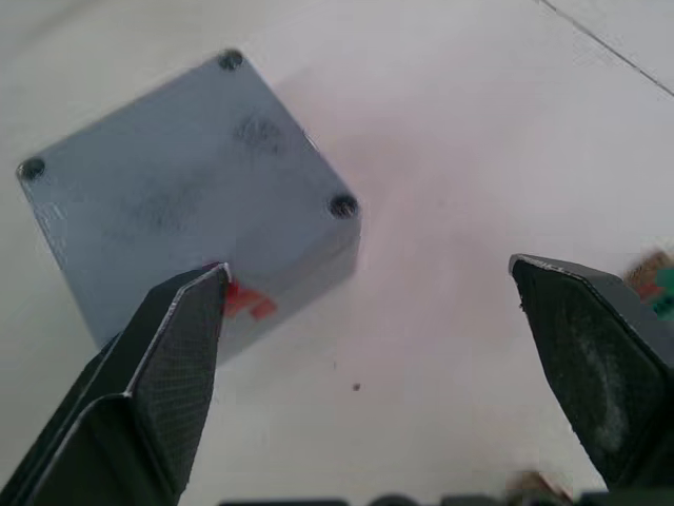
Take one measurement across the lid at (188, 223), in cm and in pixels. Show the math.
Real size ≈ 7.6 cm
Endpoints: (71, 288), (319, 153)
Size in the image = √((319 - 71)² + (288 - 153)²) = 282 px
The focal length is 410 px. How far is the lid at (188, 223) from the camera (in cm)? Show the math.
Distance from the camera = focal length × real size / size in the image = 410 × 7.6 / 282 = 11.0 cm
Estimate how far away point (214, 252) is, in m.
0.11
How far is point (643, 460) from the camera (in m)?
0.06
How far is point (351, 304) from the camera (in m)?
0.15
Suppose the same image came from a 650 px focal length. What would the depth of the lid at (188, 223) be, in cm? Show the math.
Distance from the camera = focal length × real size / size in the image = 650 × 7.6 / 282 = 17.5 cm
